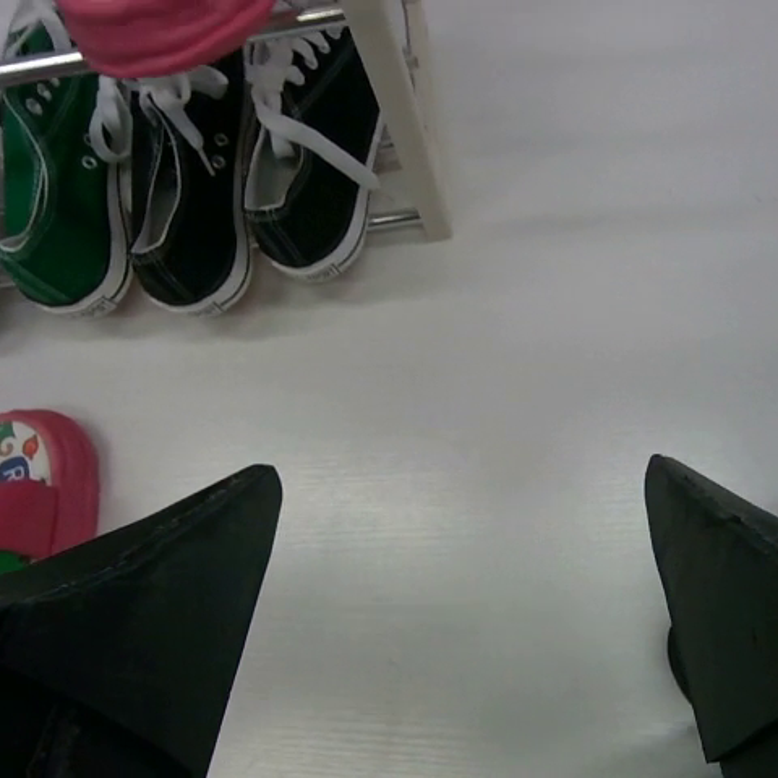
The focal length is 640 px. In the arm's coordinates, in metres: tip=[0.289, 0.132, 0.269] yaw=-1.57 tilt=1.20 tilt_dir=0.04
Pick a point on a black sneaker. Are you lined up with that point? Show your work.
Black sneaker: pixel (312, 182)
Where the gripper would land if lowered vertically: (520, 554)
Offset right in the picture ≈ -0.104 m
Offset up in the picture ≈ 0.193 m
Picture right, in the arm's axes = (cos(yaw), sin(yaw)) = (cos(-1.57), sin(-1.57)) = (0.001, -1.000)
Picture up, in the arm's axes = (-sin(yaw), cos(yaw)) = (1.000, 0.001)
Move = offset right * picture right + offset up * picture up = -0.104 * (0.001, -1.000) + 0.193 * (1.000, 0.001) = (0.193, 0.104) m
New position = tip + move = (0.289, 0.132) + (0.193, 0.104) = (0.482, 0.236) m
Distance to move = sqrt(0.193^2 + 0.104^2) = 0.219 m
Lined up (within 0.02 m)? 0.219 >= 0.02, so no
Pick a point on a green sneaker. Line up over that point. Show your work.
Green sneaker: pixel (64, 243)
Where the gripper would land if lowered vertically: (520, 554)
Offset right in the picture ≈ -0.258 m
Offset up in the picture ≈ 0.174 m
Picture right, in the arm's axes = (cos(yaw), sin(yaw)) = (cos(-1.57), sin(-1.57)) = (0.001, -1.000)
Picture up, in the arm's axes = (-sin(yaw), cos(yaw)) = (1.000, 0.001)
Move = offset right * picture right + offset up * picture up = -0.258 * (0.001, -1.000) + 0.174 * (1.000, 0.001) = (0.174, 0.258) m
New position = tip + move = (0.289, 0.132) + (0.174, 0.258) = (0.463, 0.390) m
Distance to move = sqrt(0.174^2 + 0.258^2) = 0.311 m
Lined up already (within 0.02 m)? 0.311 >= 0.02, so no
